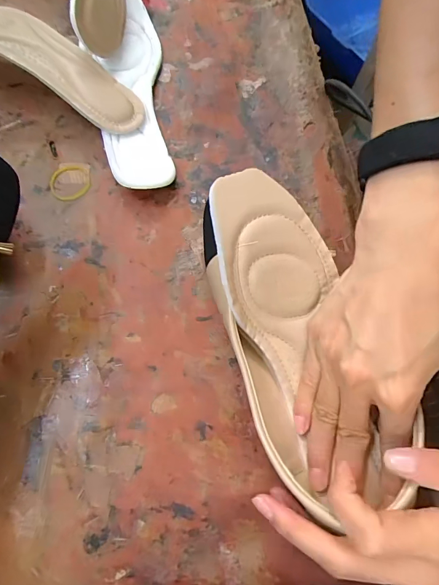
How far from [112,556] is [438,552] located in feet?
0.610

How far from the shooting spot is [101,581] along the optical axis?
0.232m

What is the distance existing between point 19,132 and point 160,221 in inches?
6.54

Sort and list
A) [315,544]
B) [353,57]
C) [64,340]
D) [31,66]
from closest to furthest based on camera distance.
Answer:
[315,544] < [64,340] < [31,66] < [353,57]

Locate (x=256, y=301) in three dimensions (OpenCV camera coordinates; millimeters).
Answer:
(24, 6, 245)

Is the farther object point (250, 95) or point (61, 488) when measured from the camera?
point (250, 95)

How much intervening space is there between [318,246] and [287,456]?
139mm

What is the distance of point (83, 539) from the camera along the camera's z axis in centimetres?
24.0

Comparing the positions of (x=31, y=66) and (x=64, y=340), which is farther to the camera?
(x=31, y=66)

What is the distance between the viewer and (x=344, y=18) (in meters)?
1.252

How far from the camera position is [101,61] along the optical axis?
344 mm

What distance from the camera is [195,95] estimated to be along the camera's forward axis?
0.357 meters

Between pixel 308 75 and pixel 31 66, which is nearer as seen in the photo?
pixel 31 66

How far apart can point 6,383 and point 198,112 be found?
10.97 inches

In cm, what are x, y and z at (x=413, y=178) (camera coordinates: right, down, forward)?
(10.6, -6.2, 20.6)

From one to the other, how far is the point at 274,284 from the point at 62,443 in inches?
7.14

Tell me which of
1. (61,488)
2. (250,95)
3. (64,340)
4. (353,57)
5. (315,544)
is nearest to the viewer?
(315,544)

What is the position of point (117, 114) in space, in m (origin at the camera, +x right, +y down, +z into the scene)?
(-0.090, -0.157, 0.332)

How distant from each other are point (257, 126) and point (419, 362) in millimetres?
254

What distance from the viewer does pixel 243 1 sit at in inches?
15.88

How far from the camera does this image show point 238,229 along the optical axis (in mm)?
233

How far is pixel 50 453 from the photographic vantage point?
0.258 metres

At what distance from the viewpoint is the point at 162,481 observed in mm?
252
